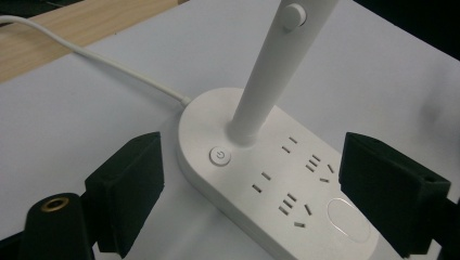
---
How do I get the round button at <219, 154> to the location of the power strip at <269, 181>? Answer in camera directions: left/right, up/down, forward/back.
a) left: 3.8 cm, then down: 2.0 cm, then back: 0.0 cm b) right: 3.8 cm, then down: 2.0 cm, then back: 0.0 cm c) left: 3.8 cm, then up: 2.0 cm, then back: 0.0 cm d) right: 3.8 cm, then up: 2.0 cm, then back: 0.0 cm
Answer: b
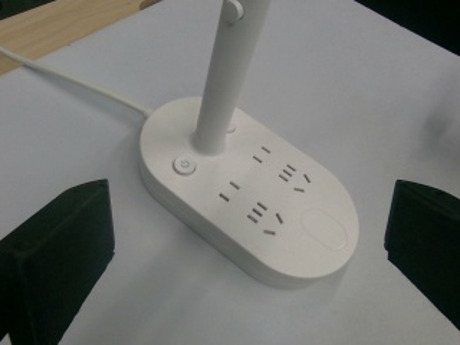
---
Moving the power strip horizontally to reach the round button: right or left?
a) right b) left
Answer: b
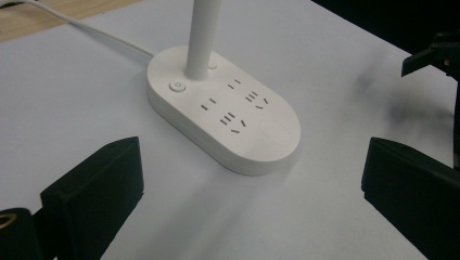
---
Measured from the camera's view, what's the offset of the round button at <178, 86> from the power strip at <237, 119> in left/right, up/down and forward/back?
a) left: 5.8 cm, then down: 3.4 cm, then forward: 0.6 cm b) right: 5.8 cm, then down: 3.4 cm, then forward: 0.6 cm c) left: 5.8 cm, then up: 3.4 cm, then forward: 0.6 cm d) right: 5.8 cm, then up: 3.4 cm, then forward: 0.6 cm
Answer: c
